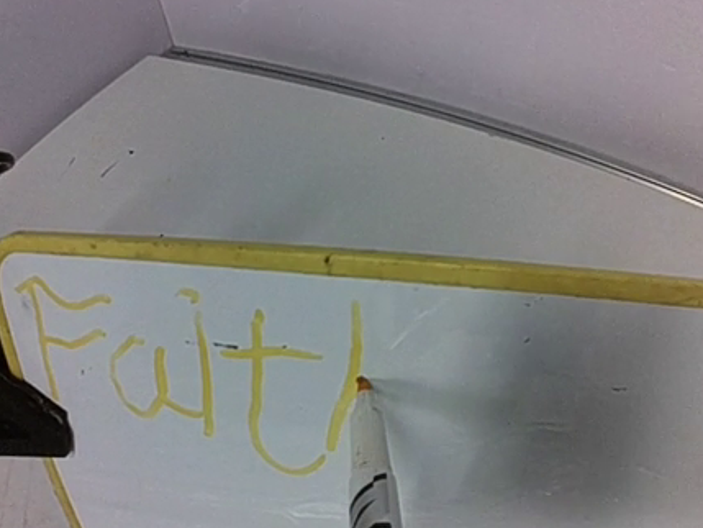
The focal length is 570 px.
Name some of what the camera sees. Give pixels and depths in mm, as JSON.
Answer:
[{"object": "marker", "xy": [372, 474], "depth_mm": 110}]

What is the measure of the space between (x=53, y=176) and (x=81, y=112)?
122 mm

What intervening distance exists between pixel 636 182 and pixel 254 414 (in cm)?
40.0

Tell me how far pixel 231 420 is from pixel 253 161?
378mm

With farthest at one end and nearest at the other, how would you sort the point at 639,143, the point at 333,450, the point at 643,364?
the point at 639,143
the point at 333,450
the point at 643,364

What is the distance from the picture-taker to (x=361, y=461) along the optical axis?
11.5 cm

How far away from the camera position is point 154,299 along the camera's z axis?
0.506ft

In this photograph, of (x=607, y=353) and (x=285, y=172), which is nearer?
(x=607, y=353)

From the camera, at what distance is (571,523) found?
147 mm

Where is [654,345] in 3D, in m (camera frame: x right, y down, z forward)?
(0.073, 0.019, 0.121)

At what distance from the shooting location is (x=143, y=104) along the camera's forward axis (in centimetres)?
61.6

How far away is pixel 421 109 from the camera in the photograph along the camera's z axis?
0.56 meters

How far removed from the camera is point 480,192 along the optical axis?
1.463 ft

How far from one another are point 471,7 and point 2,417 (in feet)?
1.53

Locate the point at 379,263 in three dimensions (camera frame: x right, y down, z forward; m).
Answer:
(0.007, 0.000, 0.132)

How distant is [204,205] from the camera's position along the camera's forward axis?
479mm

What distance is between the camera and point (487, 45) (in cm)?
48.1

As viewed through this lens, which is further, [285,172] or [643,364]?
[285,172]
